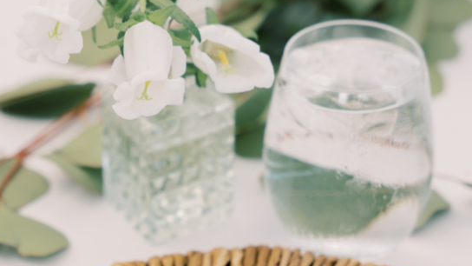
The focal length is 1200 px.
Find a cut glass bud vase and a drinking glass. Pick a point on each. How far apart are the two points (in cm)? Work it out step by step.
Cut glass bud vase: at (172, 163), depth ≈ 63.5 cm
Drinking glass: at (350, 137), depth ≈ 57.9 cm
Difference in the image plane ≈ 8.7 cm
Depth difference = 63.5 - 57.9 = 5.6 cm
Distance = sqrt(difference in the image plane^2 + depth difference^2) = sqrt(8.7^2 + 5.6^2) = 10.3 cm
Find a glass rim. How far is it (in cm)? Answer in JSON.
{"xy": [357, 24], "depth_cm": 61.8}
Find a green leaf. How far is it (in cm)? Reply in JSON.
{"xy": [43, 98], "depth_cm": 76.2}
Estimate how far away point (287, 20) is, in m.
0.796
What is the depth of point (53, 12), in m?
0.529
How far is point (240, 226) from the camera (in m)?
0.683
